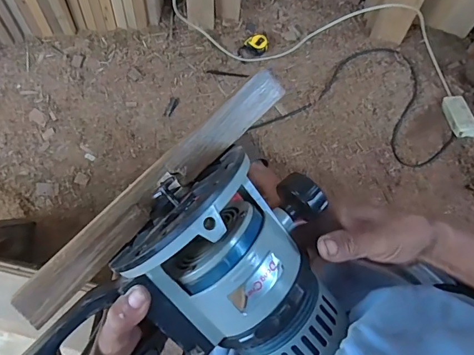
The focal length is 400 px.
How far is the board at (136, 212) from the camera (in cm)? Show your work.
Opposite edges: (21, 315), (274, 75)
Actual size ≈ 32.0 cm
Size in the image = √((274 − 21)² + (315 − 75)²) = 349 px
Depth = focal length × actual size / size in the image = 400 × 32.0 / 349 = 36.7 cm
